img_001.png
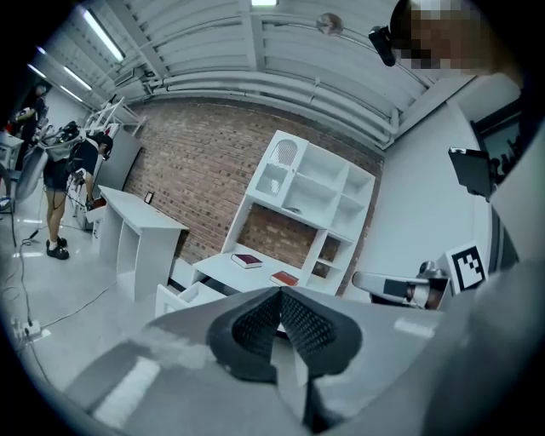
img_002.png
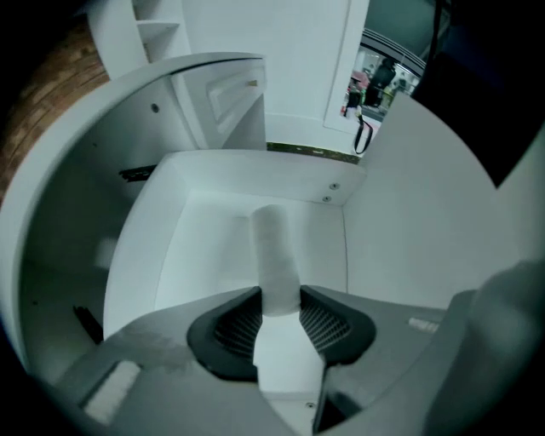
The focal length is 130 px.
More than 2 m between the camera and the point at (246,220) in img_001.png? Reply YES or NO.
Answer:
NO.
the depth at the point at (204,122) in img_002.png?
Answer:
Approximately 0.15 m.
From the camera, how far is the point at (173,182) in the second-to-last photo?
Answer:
Approximately 1.25 m.
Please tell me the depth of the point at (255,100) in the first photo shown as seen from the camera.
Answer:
Approximately 1.31 m.
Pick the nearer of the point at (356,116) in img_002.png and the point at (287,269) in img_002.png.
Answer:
The point at (287,269) in img_002.png.
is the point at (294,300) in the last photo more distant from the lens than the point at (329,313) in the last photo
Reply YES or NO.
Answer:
YES.
